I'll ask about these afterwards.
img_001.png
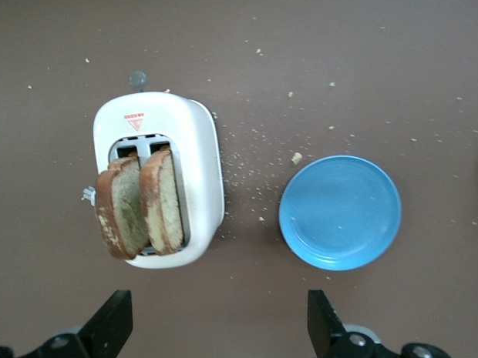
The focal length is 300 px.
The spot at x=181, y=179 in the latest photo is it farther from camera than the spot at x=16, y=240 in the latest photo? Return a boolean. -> False
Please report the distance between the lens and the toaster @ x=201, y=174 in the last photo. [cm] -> 36.8
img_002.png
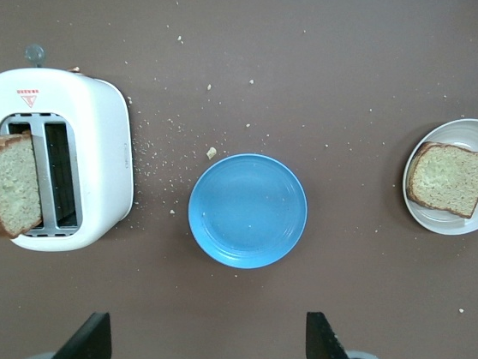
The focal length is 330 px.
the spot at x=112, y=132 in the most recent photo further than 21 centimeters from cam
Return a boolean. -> True
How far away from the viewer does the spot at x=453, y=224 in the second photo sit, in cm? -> 58.5
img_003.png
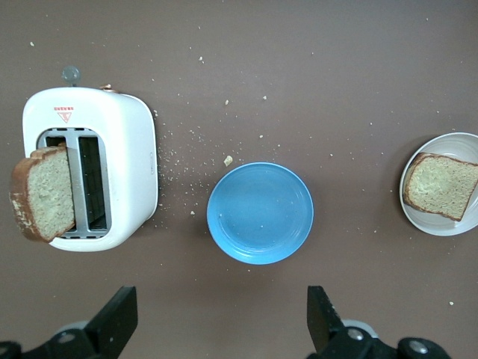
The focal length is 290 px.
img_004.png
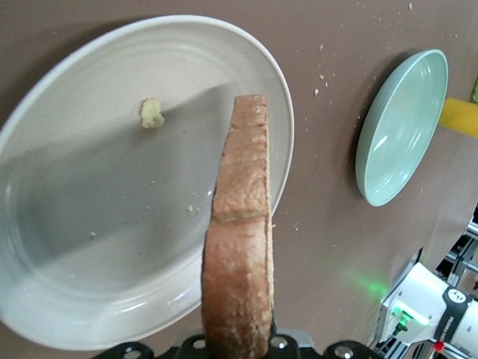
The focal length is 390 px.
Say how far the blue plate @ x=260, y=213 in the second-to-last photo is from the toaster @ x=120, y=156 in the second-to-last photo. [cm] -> 27.9
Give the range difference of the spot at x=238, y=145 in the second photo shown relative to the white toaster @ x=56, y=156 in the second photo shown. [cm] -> 14.9
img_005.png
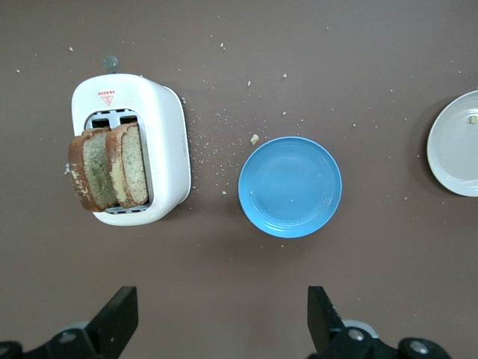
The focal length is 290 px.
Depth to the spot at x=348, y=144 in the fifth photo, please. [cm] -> 56.1
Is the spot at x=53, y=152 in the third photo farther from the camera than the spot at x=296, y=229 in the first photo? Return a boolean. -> False
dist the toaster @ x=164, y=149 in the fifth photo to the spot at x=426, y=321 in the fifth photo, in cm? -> 65.2
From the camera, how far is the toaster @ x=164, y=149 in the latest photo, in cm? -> 42.3
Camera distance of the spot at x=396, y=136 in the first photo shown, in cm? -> 49.0
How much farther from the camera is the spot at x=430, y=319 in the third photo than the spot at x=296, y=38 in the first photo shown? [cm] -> 14.4
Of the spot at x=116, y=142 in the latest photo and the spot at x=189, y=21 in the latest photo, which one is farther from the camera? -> spot at x=189, y=21 in the latest photo
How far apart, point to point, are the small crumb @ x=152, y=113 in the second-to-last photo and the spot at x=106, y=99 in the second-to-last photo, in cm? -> 2.8
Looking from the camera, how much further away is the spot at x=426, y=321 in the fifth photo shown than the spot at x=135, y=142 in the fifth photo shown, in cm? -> 22.5
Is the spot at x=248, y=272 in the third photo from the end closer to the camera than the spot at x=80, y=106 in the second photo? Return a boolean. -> False
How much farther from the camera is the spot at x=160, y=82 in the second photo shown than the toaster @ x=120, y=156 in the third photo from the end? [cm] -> 15.4
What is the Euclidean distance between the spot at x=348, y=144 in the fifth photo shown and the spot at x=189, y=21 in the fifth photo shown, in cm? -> 37.9
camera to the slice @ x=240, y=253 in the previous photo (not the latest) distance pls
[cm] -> 11.0
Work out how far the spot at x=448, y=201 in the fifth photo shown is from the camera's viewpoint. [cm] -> 57.3
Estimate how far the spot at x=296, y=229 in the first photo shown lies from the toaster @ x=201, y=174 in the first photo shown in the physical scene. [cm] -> 23.1
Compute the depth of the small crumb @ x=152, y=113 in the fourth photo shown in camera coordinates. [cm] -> 20.9
